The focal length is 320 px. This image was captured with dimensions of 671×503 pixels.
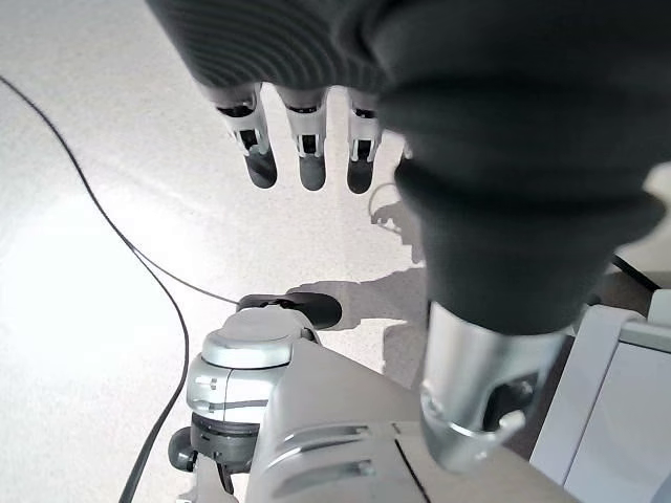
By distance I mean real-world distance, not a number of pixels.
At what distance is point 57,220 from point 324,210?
41.4 cm

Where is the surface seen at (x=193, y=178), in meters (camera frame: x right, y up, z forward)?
(-0.223, 0.159, 0.530)

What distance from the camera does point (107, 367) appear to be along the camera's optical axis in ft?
1.653

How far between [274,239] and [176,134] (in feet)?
0.732

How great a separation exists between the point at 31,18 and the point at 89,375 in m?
0.543

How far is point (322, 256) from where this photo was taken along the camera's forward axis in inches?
23.24

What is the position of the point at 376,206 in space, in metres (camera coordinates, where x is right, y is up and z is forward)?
(0.090, 0.135, 0.623)

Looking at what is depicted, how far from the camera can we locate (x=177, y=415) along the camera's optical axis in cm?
52.5

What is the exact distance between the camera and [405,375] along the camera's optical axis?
629 mm

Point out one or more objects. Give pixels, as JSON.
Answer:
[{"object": "black cable", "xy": [90, 195]}]

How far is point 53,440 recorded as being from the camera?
49.5 cm

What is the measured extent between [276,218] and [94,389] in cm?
38.9

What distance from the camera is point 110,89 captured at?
0.507 meters

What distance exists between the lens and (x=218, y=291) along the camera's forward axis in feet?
1.772

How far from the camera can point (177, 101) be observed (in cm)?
52.4
